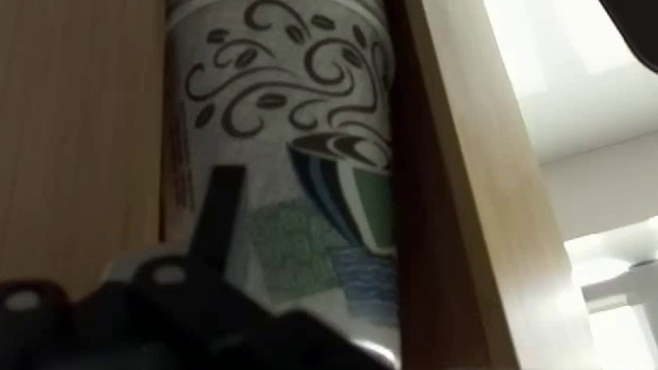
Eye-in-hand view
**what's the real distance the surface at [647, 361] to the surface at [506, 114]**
Roughly 28.9 in

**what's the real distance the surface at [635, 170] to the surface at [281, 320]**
Roughly 36.1 in

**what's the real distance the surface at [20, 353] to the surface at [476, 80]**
Roughly 8.1 in

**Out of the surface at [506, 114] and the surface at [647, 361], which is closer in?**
The surface at [506, 114]

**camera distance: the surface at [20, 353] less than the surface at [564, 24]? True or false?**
True

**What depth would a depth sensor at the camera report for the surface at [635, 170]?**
Roughly 37.2 in

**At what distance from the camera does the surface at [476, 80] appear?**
Roughly 10.9 in

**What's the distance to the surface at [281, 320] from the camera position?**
Roughly 3.9 in

